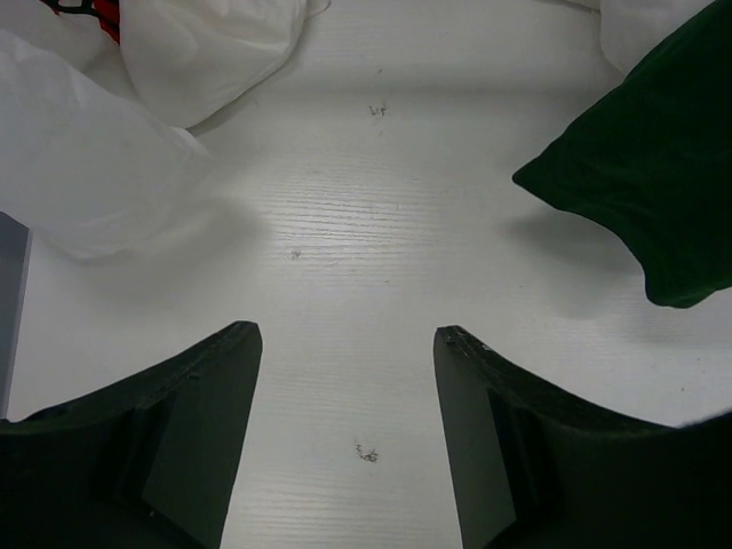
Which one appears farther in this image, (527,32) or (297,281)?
(527,32)

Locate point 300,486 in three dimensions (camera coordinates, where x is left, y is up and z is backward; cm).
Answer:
(4.5, -15.2, -32.9)

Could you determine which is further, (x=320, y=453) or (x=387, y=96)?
(x=387, y=96)

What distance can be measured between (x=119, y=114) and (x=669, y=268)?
0.311m

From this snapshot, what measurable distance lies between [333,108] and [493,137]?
0.441 feet

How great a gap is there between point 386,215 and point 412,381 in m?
0.131

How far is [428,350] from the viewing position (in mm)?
340

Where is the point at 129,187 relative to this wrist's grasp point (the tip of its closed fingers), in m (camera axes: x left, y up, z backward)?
(0.129, 0.072, -0.108)

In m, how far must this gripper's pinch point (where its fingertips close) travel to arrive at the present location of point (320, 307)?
0.201

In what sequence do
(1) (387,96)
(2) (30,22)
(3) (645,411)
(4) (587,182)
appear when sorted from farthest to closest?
(1) (387,96)
(3) (645,411)
(2) (30,22)
(4) (587,182)

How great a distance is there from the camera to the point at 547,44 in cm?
37.3

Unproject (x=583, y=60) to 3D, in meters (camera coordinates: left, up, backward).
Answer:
(-0.186, 0.185, -0.369)

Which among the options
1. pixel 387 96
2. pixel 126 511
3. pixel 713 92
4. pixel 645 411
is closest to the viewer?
pixel 126 511

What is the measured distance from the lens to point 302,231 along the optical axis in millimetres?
359

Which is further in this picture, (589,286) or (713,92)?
(589,286)

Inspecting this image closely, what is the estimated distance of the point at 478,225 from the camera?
352 mm

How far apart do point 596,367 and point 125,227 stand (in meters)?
0.347

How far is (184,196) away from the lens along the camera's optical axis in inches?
11.17

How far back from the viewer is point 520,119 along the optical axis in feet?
1.195

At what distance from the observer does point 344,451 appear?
1.086 ft

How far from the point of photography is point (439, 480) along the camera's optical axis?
32.5 centimetres

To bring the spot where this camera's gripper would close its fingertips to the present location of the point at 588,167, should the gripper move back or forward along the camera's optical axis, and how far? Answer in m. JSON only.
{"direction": "forward", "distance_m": 0.104}

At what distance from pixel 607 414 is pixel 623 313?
1.003 feet

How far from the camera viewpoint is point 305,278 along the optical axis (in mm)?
353

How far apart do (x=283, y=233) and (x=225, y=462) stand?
10.22 inches

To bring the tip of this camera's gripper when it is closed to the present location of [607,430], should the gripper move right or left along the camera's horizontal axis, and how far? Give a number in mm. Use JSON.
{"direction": "right", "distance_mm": 39}

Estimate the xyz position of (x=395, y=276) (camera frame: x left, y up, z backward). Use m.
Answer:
(-0.026, 0.004, -0.349)
